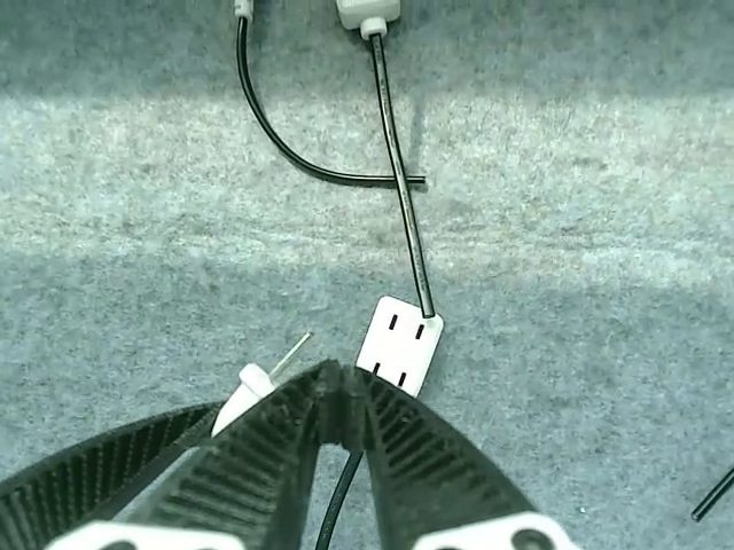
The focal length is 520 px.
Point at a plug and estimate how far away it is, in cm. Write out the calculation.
Pixel: (401, 340)
Opposite edges: (367, 332), (432, 358)
Span in pixels = √((432 − 367)² + (358 − 332)²) = 70 px
Actual span ≈ 2.9 cm
Distance = focal length × actual span / span in pixels = 520 × 2.9 / 70 = 21.5 cm
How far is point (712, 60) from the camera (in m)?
0.219
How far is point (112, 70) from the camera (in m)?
0.225
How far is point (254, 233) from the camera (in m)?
0.228
